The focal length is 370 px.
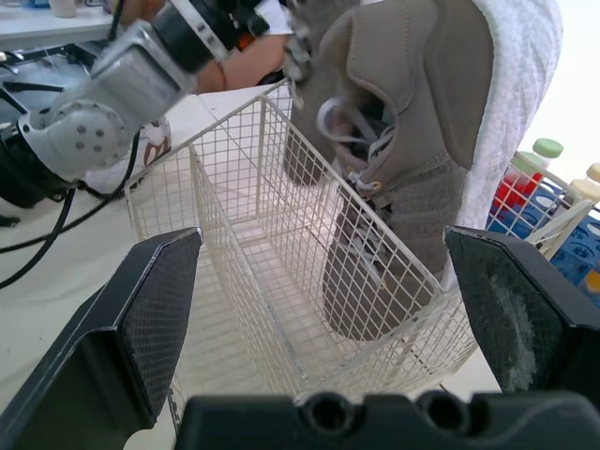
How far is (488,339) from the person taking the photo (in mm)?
79

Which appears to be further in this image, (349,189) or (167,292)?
(349,189)

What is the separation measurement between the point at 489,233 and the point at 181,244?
0.243 feet

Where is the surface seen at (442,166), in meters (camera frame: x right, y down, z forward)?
(0.071, -0.029, 0.182)

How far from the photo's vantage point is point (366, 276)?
26.9 centimetres

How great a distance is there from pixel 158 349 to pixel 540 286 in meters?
0.073

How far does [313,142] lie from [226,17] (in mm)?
104

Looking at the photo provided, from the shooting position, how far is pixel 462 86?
161mm

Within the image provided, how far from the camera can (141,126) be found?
10.93 inches

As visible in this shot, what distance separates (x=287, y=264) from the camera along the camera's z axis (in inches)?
16.52

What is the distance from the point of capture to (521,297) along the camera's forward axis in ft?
0.222

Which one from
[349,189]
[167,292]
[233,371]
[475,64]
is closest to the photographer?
[167,292]

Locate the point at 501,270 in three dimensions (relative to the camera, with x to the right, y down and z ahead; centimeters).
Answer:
(4.2, 0.9, 7.5)

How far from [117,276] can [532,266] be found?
7.9 centimetres

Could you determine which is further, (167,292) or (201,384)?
(201,384)

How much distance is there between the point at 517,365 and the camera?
0.227ft

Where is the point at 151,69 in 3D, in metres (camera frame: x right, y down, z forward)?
(-0.105, -0.109, 0.257)

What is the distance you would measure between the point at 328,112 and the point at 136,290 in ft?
0.560

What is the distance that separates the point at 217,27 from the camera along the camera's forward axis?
251 mm

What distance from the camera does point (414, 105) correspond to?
16.9 cm

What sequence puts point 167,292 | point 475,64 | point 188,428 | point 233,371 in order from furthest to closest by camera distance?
point 233,371 → point 475,64 → point 167,292 → point 188,428

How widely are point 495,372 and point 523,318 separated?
0.054 ft

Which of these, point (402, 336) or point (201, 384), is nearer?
point (402, 336)
